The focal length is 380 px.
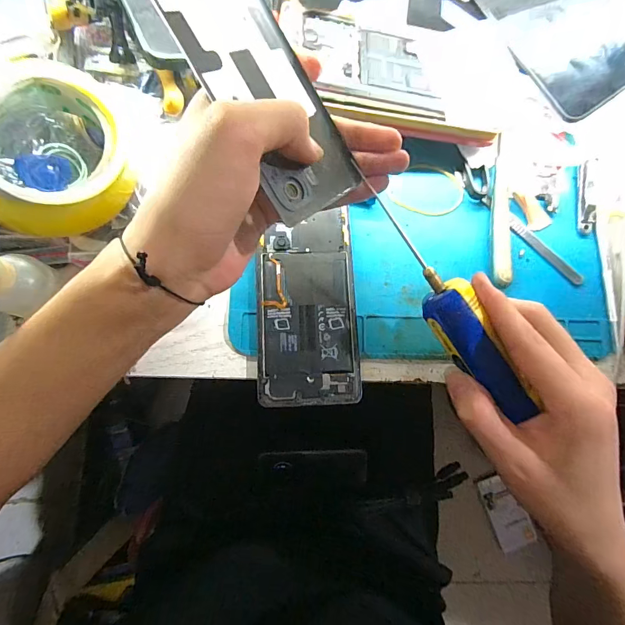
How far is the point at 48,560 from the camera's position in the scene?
0.83 m

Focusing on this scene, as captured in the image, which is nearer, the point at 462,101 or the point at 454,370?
the point at 454,370

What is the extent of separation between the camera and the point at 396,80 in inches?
11.69

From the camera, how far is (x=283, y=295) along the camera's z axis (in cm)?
28.2

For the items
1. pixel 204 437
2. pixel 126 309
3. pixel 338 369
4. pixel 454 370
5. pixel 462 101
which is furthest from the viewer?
pixel 204 437

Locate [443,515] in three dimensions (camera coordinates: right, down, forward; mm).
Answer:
(395, 612, 1156)

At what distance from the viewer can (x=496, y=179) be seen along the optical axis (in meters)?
0.31

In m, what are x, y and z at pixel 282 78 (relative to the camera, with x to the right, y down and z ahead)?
(-0.017, -0.130, 0.211)

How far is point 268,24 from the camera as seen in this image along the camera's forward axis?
0.21 m

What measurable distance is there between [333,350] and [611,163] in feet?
0.91

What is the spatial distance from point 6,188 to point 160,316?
114 mm

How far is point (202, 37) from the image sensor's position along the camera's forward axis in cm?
18.2

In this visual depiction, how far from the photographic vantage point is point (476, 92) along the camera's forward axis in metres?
0.31

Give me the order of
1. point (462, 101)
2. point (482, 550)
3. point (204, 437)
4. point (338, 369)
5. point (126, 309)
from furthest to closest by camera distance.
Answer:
1. point (482, 550)
2. point (204, 437)
3. point (462, 101)
4. point (338, 369)
5. point (126, 309)

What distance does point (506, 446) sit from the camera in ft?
0.72

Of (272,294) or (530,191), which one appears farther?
(530,191)

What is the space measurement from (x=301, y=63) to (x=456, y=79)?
15.8 cm

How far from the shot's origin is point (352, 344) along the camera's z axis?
0.28 m

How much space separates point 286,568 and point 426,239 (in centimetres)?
37.5

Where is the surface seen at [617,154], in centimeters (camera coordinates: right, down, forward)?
(25.0, -13.0, 31.4)

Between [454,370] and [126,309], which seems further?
[454,370]

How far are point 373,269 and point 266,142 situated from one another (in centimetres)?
15.3

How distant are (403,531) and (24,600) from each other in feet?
2.69
